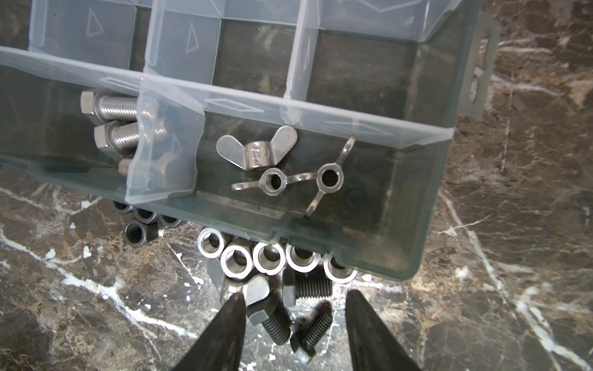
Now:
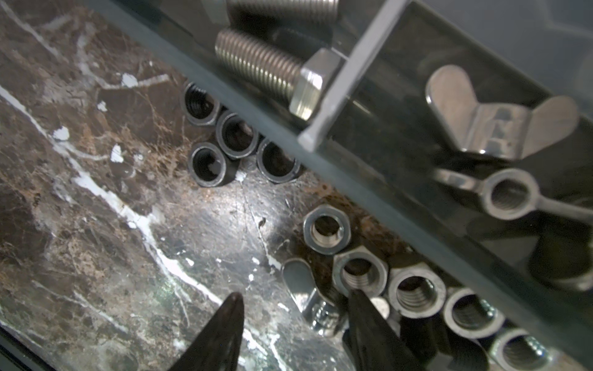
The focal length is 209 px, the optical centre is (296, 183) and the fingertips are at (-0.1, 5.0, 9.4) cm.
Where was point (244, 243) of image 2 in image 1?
[176, 275]
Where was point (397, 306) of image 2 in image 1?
[263, 270]
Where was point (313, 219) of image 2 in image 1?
[201, 239]
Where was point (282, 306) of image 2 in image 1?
[214, 310]
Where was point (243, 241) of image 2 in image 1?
[175, 274]
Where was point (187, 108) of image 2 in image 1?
[116, 207]
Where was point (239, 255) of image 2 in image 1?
[176, 285]
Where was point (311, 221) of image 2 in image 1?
[200, 241]
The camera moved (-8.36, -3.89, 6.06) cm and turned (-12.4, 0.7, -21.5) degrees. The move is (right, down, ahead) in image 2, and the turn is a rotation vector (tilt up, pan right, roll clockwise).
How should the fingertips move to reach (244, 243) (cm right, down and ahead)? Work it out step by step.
Match in image 1: (176, 275)
Lens distortion: small
Corrected for the turn = (176, 275) rotated by (12.4, -0.7, 21.5) degrees = (162, 179)
Disparity in x = 162 - 244 = -82 px
Pixels from centre = 162 - 296 = -134 px
Depth = (focal length · move right - pixels from centre · move ahead) / disparity = (209 · (-8.36) - (-134) · 6.06) / (-82) = (-1747.24 - (-812.04)) / (-82) = -935.2 / (-82) = 11.4 cm
Right of the camera ≈ -2.8 cm
Down from the camera ≈ 3.1 cm
From the fingertips = (right, down, depth) - fingertips = (-2.8, 3.1, 11.4) - (-0.1, 5.0, 9.4) = (-2.7, -1.9, 2.0) cm
Between the fingers? no
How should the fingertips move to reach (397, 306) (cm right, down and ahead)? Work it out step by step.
Match in image 1: (263, 270)
Lens distortion: small
Corrected for the turn = (263, 270) rotated by (12.4, -0.7, 21.5) degrees = (242, 205)
Disparity in x = 242 - 397 = -155 px
Pixels from centre = 242 - 296 = -54 px
Depth = (focal length · move right - pixels from centre · move ahead) / disparity = (209 · (-8.36) - (-54) · 6.06) / (-155) = (-1747.24 - (-327.24)) / (-155) = -1420 / (-155) = 9.2 cm
Right of the camera ≈ 4.4 cm
Down from the camera ≈ 5.0 cm
From the fingertips = (right, down, depth) - fingertips = (4.4, 5.0, 9.2) - (-0.1, 5.0, 9.4) = (4.5, 0.0, -0.2) cm
Between the fingers? maybe
